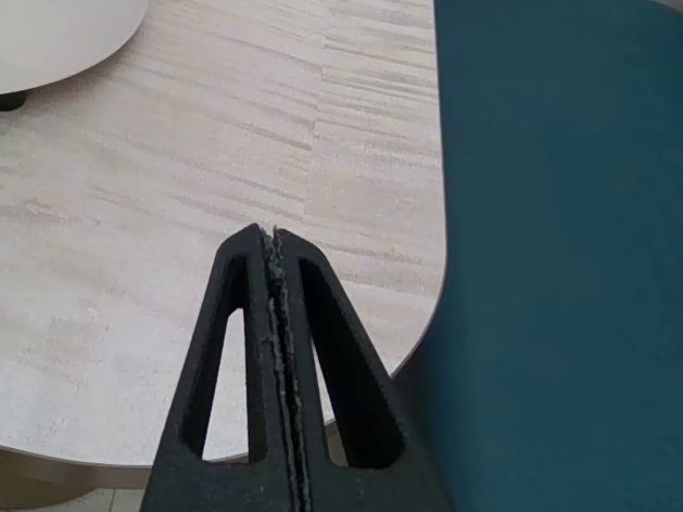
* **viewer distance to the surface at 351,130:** 37 centimeters
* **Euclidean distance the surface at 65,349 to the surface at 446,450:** 50 centimeters
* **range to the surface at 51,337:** 23 centimeters
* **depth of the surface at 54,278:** 25 centimeters
